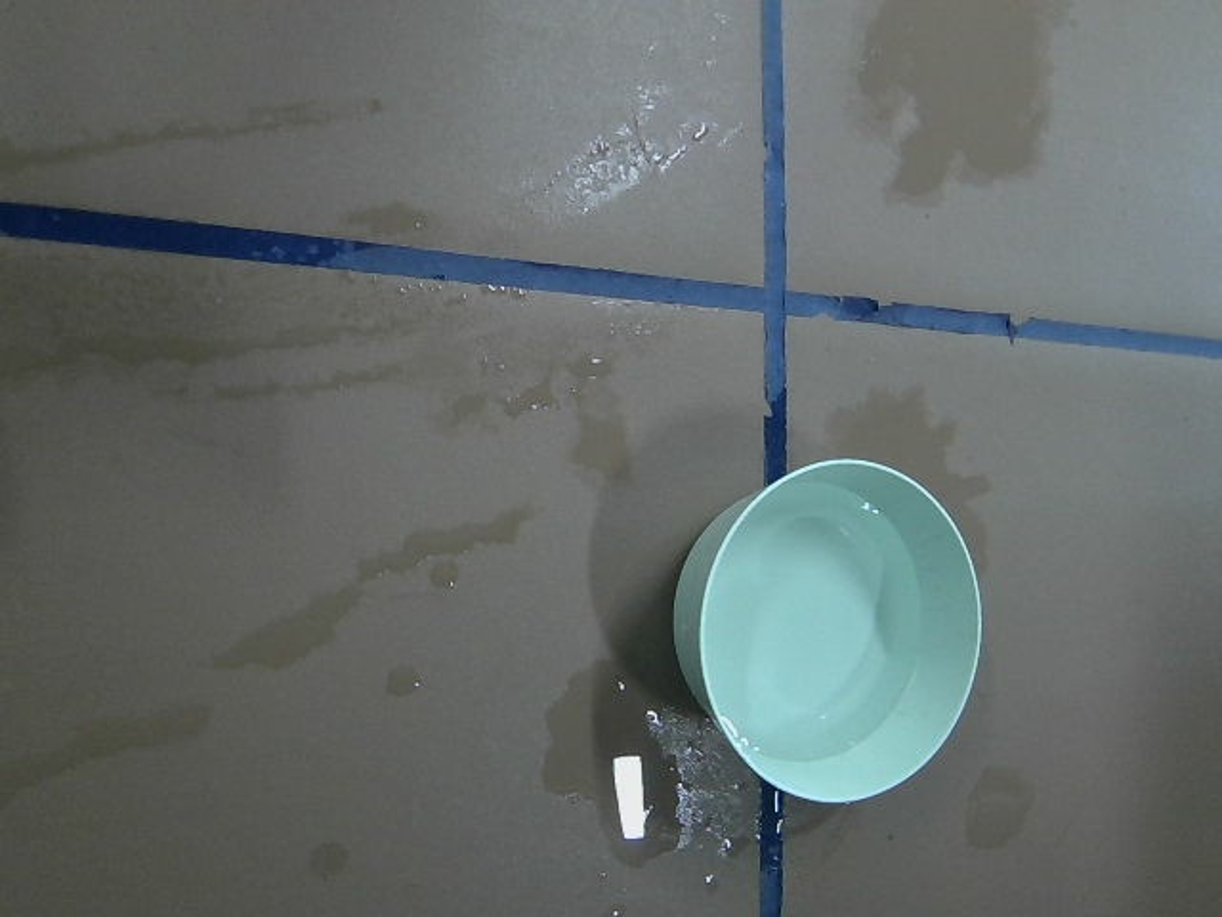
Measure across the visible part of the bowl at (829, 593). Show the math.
Physical size ≈ 11.7 cm
Edges: (759, 494), (917, 771)
Size in pixels = √((917 - 759)² + (771 - 494)²) = 319 px
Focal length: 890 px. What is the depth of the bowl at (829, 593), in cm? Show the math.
Distance from the camera = focal length × physical size / size in pixels = 890 × 11.7 / 319 = 32.6 cm
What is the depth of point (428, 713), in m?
0.300
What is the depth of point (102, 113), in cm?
26.8
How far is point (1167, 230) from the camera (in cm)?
44.5
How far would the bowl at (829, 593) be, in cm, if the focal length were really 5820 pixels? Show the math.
Distance from the camera = focal length × physical size / size in pixels = 5820 × 11.7 / 319 = 213.5 cm
